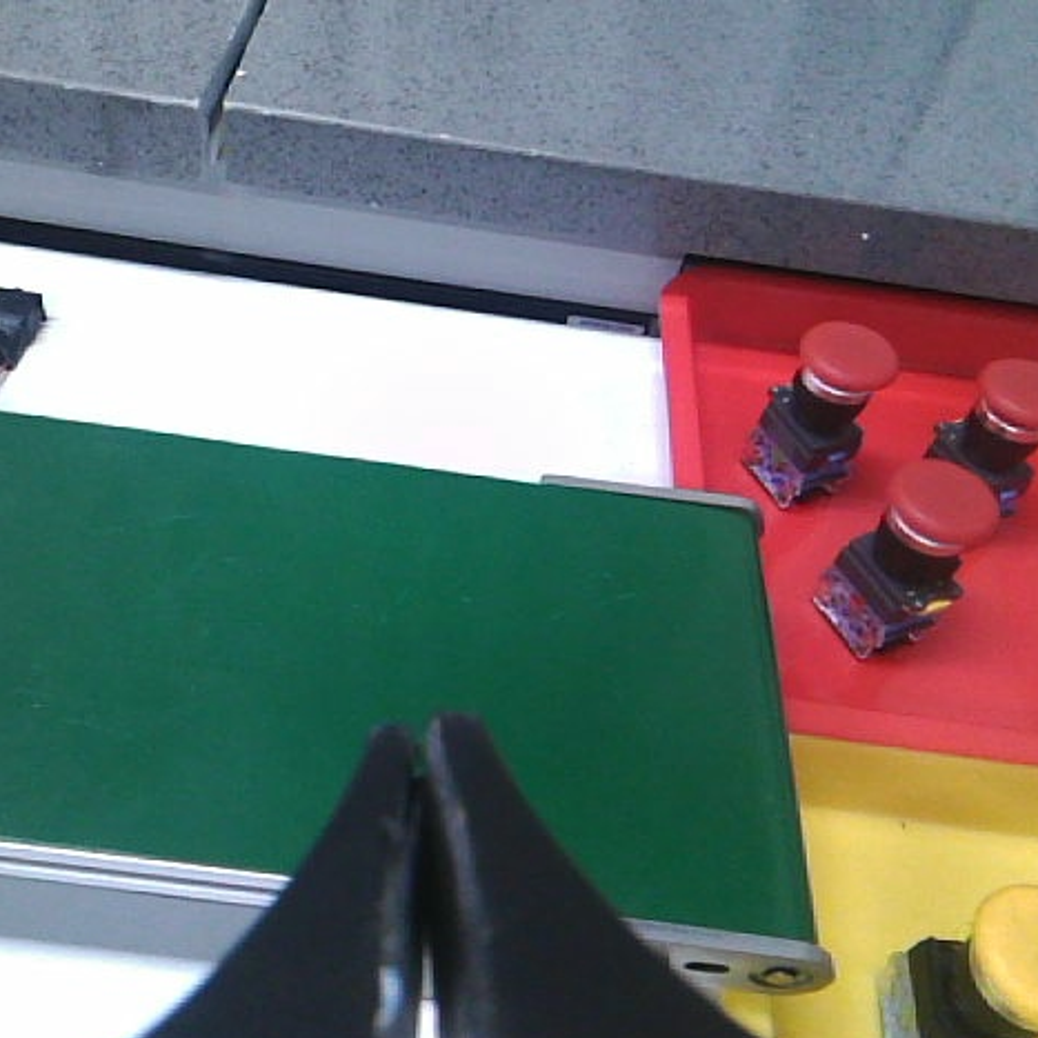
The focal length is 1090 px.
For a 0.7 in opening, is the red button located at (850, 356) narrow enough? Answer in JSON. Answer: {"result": false}
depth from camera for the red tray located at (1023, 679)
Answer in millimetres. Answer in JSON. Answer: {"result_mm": 426}
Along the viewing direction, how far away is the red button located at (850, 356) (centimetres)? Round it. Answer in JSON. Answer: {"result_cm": 43}
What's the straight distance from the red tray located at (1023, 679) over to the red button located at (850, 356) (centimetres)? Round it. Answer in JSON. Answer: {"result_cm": 14}
